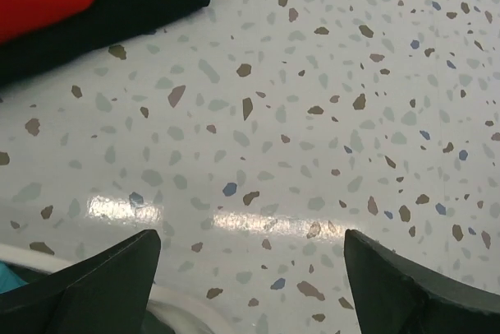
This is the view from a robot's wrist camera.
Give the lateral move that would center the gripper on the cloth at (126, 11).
12.5 cm left

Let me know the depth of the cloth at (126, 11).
Roughly 30.4 cm

